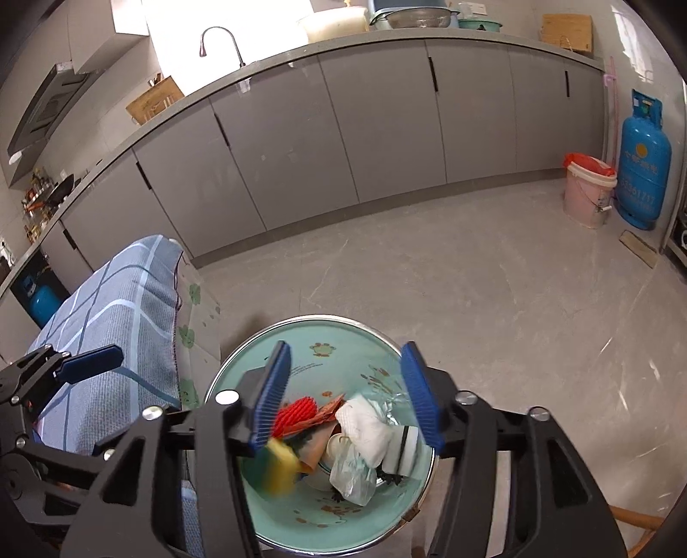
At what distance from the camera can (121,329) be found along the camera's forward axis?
20.6 centimetres

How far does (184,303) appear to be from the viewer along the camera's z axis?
0.468 meters

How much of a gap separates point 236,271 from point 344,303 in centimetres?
57.7

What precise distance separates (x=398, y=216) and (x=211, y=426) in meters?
1.120

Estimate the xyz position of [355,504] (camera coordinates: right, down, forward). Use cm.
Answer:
(1.5, 28.0, 24.7)

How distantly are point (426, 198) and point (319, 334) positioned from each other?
102.9 cm

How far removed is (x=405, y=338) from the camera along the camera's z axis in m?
0.688

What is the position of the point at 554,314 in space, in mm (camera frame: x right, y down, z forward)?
(605, 92, 584)

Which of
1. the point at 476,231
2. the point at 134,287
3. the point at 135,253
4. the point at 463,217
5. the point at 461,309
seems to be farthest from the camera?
the point at 463,217

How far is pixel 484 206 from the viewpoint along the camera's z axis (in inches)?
39.87

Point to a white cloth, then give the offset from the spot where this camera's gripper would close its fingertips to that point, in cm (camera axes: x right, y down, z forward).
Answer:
[365,425], offset (2.2, 11.6, 12.4)

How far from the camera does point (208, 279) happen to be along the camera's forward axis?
1.153m

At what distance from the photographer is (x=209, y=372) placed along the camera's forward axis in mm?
416

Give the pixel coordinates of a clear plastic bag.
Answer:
[352,472]

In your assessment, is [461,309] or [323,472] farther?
[461,309]

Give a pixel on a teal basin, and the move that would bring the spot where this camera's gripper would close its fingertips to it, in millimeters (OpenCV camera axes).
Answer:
[326, 326], offset (-17, 6, 122)

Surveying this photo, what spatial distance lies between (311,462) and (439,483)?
0.328 metres

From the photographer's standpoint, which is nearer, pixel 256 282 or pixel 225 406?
pixel 225 406

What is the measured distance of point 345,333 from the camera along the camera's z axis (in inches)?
9.71

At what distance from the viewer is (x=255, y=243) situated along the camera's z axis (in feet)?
3.891
